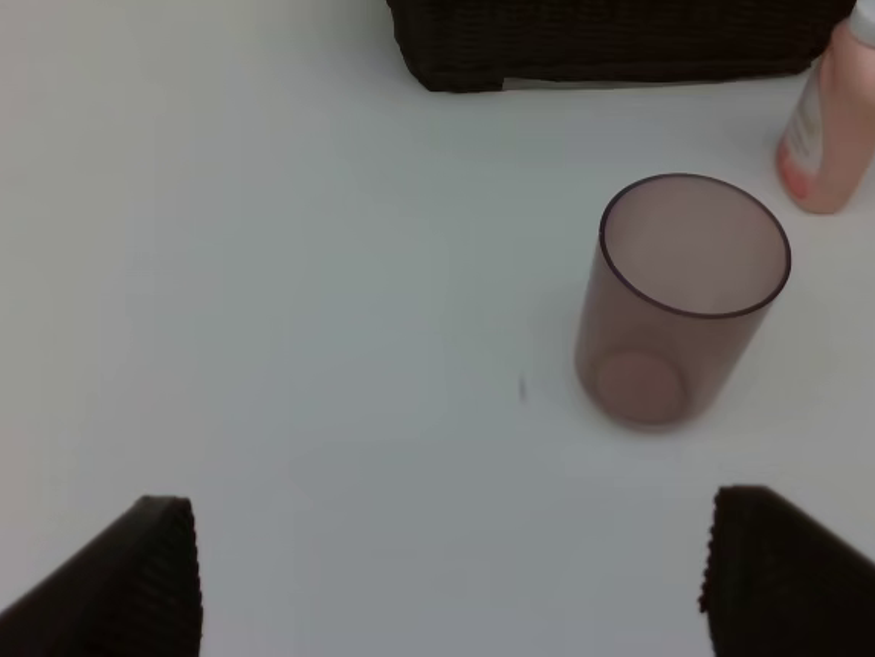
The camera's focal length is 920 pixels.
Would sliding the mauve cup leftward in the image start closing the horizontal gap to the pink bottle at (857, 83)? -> No
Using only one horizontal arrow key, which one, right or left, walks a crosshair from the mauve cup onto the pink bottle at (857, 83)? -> Right
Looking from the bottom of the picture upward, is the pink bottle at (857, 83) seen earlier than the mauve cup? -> No
